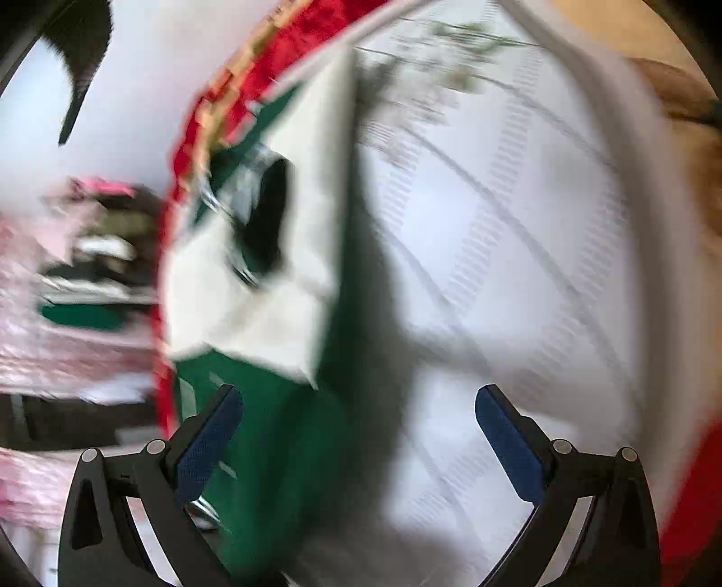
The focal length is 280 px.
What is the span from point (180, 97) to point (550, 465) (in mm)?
1333

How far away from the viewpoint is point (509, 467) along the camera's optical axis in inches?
2.72

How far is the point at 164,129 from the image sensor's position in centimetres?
84.7

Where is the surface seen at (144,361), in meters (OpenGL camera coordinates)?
(-1.303, -0.339, -1.312)

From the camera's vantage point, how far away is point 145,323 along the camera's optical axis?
1304 millimetres

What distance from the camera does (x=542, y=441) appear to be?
0.201 ft

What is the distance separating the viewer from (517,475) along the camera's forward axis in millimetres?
64

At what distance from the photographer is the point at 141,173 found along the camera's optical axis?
1.062m

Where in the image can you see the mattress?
[519, 271]

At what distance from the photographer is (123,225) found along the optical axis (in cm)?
108.5

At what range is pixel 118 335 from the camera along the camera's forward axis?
1126 mm

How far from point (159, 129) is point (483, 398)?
1460 millimetres

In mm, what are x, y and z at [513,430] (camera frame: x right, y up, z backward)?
(47, -38, -70)
